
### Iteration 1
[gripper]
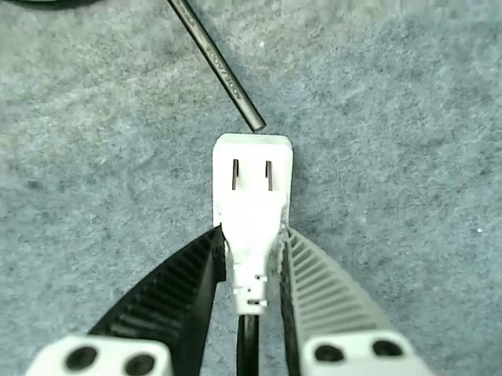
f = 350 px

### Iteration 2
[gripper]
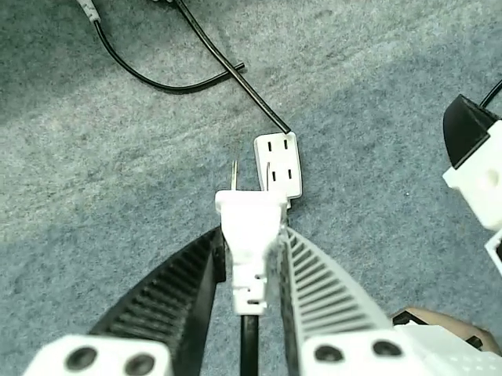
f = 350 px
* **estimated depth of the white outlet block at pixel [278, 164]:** 0.264m
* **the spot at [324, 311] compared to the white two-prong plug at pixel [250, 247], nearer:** the spot at [324, 311]
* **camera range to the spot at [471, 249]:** 0.297m
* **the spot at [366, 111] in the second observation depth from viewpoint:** 0.287m
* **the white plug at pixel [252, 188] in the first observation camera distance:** 0.135m
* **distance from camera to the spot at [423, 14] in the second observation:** 0.290m
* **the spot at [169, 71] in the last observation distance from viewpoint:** 0.271m
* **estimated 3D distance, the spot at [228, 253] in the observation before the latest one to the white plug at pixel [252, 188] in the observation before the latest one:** 0.026m
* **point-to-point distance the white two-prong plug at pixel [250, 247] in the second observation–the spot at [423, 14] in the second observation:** 0.272m
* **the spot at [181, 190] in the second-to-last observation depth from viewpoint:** 0.156m
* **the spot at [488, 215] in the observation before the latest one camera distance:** 0.161m
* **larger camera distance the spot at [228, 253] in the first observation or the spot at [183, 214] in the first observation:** the spot at [183, 214] in the first observation
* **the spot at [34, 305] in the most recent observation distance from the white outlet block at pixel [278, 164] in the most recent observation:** 0.209m
